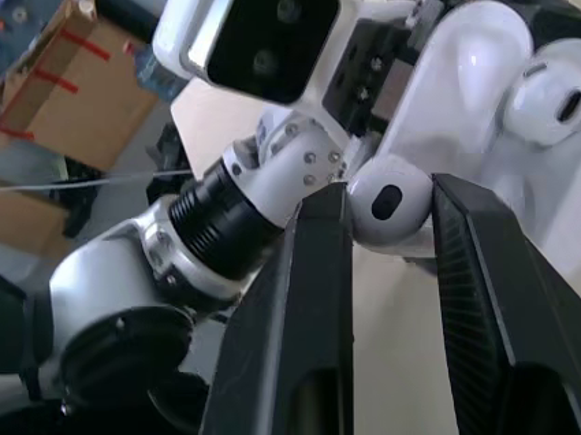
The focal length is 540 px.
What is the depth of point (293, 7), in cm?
16.5
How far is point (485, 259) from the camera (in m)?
0.07
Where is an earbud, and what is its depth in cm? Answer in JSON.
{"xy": [550, 104], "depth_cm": 11.6}
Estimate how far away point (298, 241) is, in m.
0.07
